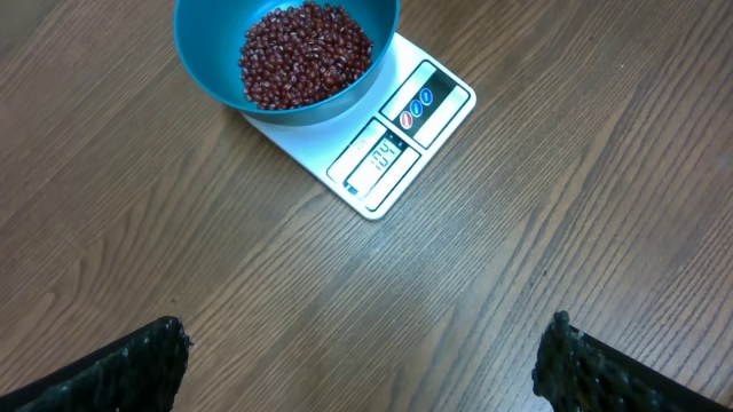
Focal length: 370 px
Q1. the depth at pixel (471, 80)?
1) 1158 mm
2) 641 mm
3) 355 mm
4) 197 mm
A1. 3

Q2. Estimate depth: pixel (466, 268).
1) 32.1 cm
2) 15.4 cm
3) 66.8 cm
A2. 1

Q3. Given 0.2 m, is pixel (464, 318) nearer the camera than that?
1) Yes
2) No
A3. 2

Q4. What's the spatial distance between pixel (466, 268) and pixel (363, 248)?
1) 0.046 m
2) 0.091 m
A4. 2

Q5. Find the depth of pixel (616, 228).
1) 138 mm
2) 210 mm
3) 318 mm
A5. 3

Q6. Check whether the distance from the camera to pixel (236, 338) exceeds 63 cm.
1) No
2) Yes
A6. 1

